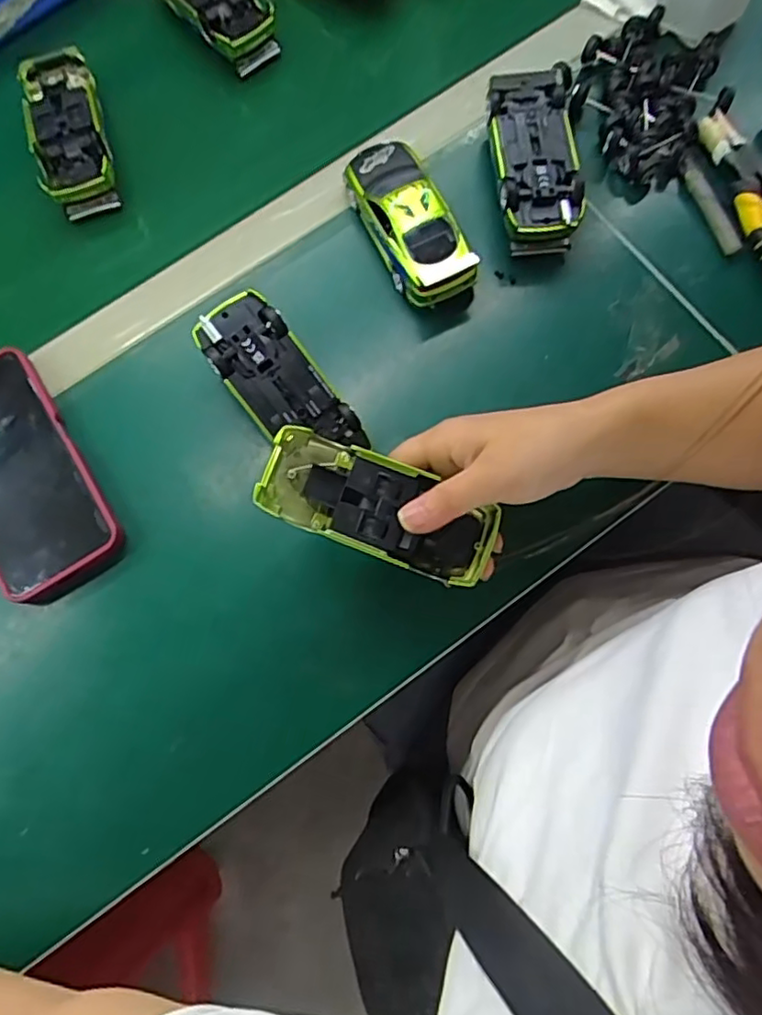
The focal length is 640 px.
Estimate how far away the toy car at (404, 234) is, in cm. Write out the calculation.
Edges: (369, 146), (450, 298)
Physical span ~ 12.0 cm
Span in pixels = sqrt((450 - 369)**2 + (298 - 146)**2) = 172 px
Distance = focal length * physical span / span in pixels = 640 * 12.0 / 172 = 44.7 cm
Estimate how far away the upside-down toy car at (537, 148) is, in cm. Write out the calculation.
Edges: (536, 72), (536, 256)
Physical span ~ 13.0 cm
Span in pixels = 256 - 72 = 184 px
Distance = focal length * physical span / span in pixels = 640 * 13.0 / 184 = 45.2 cm
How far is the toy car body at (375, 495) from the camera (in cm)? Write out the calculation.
Edges: (266, 464), (495, 552)
Physical span ~ 13.7 cm
Span in pixels = sqrt((495 - 266)**2 + (552 - 464)**2) = 245 px
Distance = focal length * physical span / span in pixels = 640 * 13.7 / 245 = 35.8 cm
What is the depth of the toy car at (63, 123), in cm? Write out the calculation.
Edges: (49, 53), (85, 219)
Physical span ~ 13.0 cm
Span in pixels = sqrt((85 - 49)**2 + (219 - 53)**2) = 170 px
Distance = focal length * physical span / span in pixels = 640 * 13.0 / 170 = 48.9 cm
